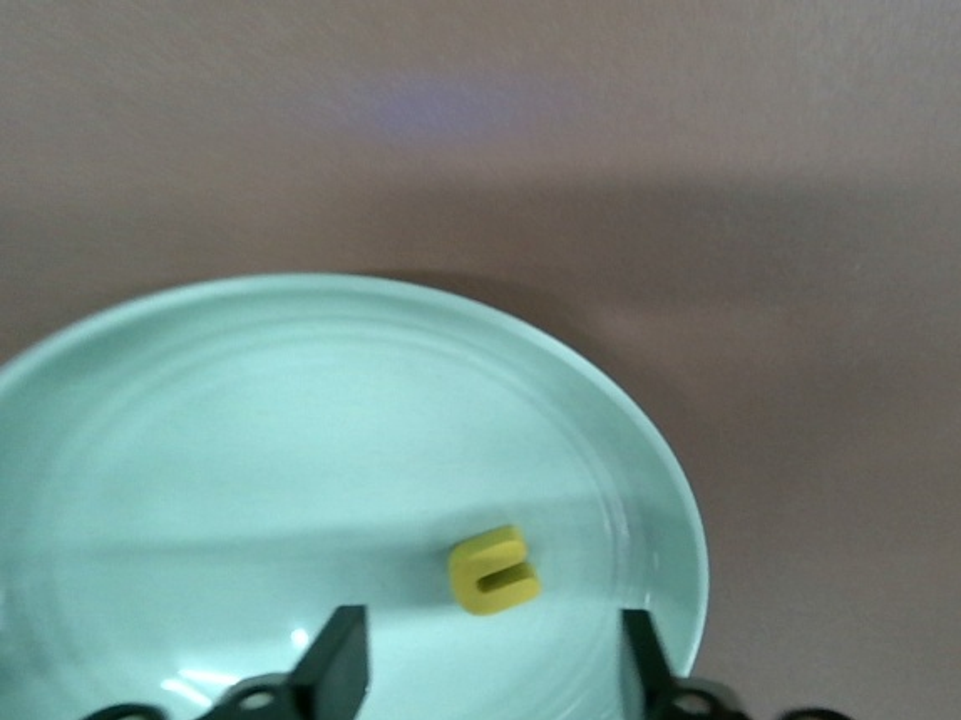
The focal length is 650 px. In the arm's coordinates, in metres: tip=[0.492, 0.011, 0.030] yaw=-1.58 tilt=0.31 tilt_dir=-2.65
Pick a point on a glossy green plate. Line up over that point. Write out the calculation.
Glossy green plate: pixel (201, 436)
Where the gripper would land: (489, 586)
Offset right in the picture ≈ -0.069 m
Offset up in the picture ≈ 0.050 m
Picture right, in the arm's axes = (cos(yaw), sin(yaw)) = (cos(-1.58), sin(-1.58)) = (-0.009, -1.000)
Picture up, in the arm's axes = (-sin(yaw), cos(yaw)) = (1.000, -0.009)
Move = offset right × picture right + offset up × picture up = -0.069 × (-0.009, -1.000) + 0.050 × (1.000, -0.009) = (0.051, 0.069) m
New position = tip + move = (0.492, 0.011) + (0.051, 0.069) = (0.543, 0.080) m
Length of the move = √(0.051² + 0.069²) = 0.086 m
Lined up to begin with (within 0.02 m)? 0.086 ≥ 0.02, so no
